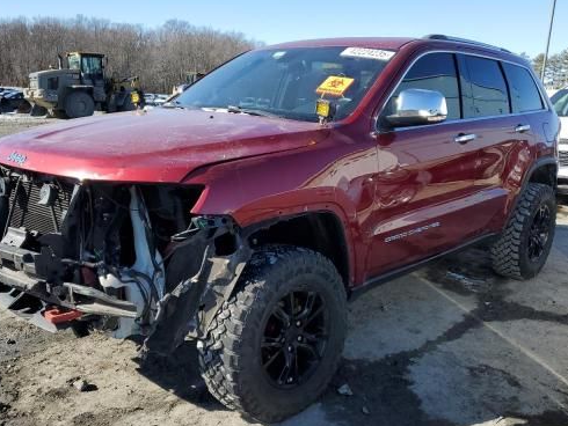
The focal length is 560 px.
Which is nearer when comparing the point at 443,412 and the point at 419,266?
the point at 443,412

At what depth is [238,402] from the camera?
2632 millimetres

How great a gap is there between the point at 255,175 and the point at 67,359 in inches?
71.7

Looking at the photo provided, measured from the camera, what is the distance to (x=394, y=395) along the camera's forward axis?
314cm

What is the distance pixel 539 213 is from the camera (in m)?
5.20

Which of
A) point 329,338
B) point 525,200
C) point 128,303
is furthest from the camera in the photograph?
point 525,200

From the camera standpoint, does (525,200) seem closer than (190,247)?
No

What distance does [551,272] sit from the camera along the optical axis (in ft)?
18.1

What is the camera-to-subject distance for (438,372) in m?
3.44

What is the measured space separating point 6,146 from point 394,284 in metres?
3.32

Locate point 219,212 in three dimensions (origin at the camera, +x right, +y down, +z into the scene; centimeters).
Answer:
(-28, 0, 240)

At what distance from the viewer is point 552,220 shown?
5384 millimetres

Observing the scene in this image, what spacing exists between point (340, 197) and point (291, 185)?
0.38 meters

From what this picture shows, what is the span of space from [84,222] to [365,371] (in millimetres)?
1890

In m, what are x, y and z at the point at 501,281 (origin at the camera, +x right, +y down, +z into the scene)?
(1.98, 0.63, 5.15)

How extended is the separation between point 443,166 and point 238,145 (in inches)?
66.9

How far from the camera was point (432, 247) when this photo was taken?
154 inches

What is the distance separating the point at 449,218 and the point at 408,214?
22.1 inches

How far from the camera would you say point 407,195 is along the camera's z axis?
3.47 meters

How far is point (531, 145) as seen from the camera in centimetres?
490

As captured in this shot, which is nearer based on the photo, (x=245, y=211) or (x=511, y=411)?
(x=245, y=211)

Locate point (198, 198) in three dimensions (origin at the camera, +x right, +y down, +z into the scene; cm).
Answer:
(-38, -6, 247)

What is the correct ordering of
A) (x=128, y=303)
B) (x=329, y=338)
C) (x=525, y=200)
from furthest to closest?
(x=525, y=200), (x=329, y=338), (x=128, y=303)
